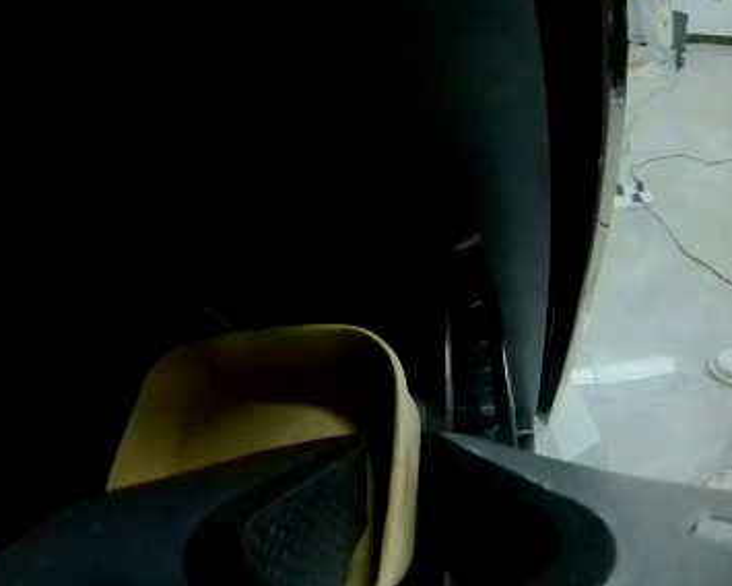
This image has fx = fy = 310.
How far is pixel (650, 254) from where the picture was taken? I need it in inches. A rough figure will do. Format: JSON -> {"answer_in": 28}
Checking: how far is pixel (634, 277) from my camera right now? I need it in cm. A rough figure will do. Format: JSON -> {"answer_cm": 71}
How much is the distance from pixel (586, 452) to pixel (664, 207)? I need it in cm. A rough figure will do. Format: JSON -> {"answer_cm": 86}
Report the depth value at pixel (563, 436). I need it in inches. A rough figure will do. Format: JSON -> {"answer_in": 23}
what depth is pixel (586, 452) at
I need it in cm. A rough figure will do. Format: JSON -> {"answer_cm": 56}
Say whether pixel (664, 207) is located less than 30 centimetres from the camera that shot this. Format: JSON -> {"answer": false}
